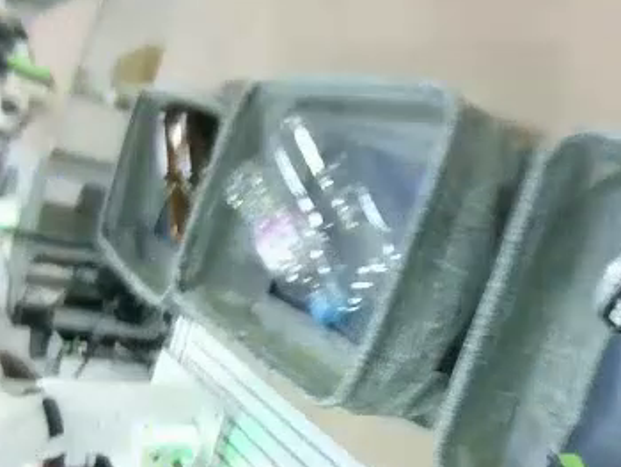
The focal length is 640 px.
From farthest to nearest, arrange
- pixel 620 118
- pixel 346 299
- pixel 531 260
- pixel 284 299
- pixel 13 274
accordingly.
pixel 13 274, pixel 284 299, pixel 346 299, pixel 620 118, pixel 531 260

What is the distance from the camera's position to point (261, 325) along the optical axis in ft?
1.87

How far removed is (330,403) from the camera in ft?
1.24

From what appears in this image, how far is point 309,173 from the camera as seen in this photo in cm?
58.8

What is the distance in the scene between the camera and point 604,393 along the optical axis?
13.66 inches

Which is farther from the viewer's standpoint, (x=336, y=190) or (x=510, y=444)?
(x=336, y=190)

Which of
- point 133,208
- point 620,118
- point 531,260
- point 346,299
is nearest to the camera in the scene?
point 531,260

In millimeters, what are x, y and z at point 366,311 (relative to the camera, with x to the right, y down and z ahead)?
(45, 62, 512)

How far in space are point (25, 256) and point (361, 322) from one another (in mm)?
2019

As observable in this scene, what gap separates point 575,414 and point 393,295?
0.14 metres

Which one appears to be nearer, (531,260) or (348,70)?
(531,260)

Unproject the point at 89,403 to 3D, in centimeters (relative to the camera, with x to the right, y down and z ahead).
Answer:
(-31.9, 23.6, 85.9)

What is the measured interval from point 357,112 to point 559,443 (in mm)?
316

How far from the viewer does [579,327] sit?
0.36 metres

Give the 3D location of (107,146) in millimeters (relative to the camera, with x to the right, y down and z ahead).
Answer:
(-891, -393, 2721)

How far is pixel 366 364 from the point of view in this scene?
370 mm

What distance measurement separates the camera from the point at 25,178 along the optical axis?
222.7 centimetres

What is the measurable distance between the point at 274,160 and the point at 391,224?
5.70 inches

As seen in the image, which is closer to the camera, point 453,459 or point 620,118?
point 453,459

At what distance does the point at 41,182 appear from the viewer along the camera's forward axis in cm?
222.7

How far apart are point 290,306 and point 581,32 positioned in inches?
13.50

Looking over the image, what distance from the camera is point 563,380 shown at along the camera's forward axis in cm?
36.6
